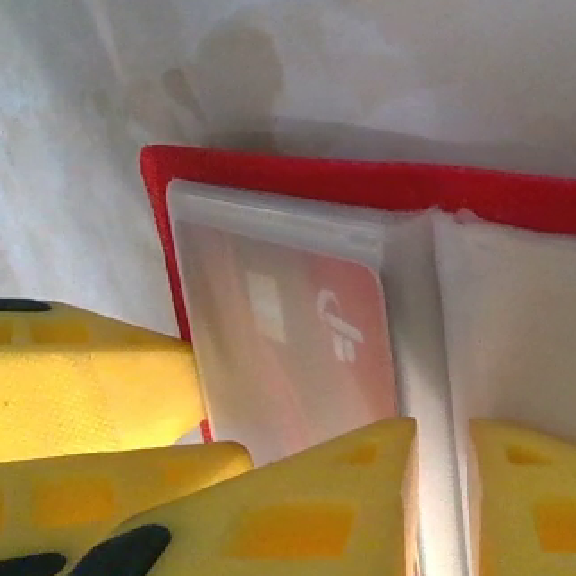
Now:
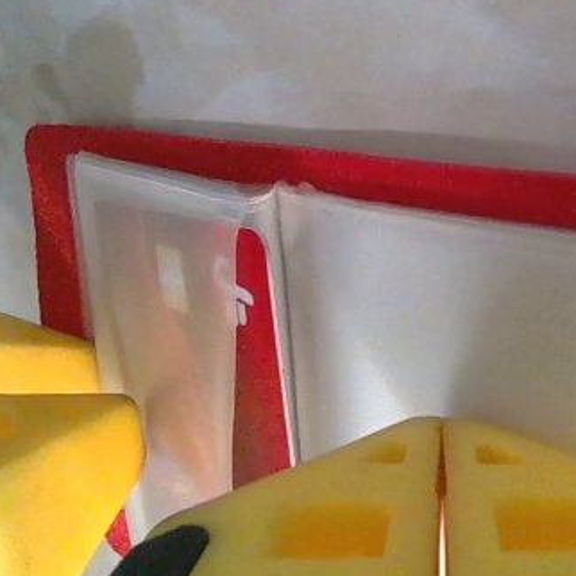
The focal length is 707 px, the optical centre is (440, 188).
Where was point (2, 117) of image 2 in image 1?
[132, 122]
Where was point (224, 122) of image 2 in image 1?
[379, 143]
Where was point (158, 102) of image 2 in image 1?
[301, 116]
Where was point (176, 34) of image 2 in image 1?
[322, 41]
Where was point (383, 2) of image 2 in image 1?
out of view
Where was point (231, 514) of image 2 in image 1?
on the gripper
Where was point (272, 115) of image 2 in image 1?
[440, 138]
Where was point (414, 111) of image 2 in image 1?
out of view
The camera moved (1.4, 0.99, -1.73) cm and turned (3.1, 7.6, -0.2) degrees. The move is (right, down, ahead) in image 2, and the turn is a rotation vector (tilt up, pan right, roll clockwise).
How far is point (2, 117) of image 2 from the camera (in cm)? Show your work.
Same point in image 1: (132, 122)
Lens distortion: small
Corrected for the turn = (132, 122) rotated by (-3.1, -7.6, 0.2) degrees = (14, 156)
Shift in y = 156 - 117 = 39 px
Pixels from centre = 156 - 188 = -32 px
Depth = (focal length * move down - pixels from centre * move ahead) / shift = (707 * 0.99 - (-32) * (-1.73)) / 39 = (699.93 - 55.36) / 39 = 644.57 / 39 = 16.5 cm
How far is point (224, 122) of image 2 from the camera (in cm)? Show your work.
Same point in image 1: (379, 143)
Lens distortion: small
Corrected for the turn = (379, 143) rotated by (-3.1, -7.6, 0.2) degrees = (283, 180)
Shift in x = 283 - 224 = 59 px
Pixels from centre = 283 - 440 = -157 px
Depth = (focal length * move right - pixels from centre * move ahead) / shift = (707 * 1.4 - (-157) * (-1.73)) / 59 = (989.8 - 271.61) / 59 = 718.19 / 59 = 12.2 cm
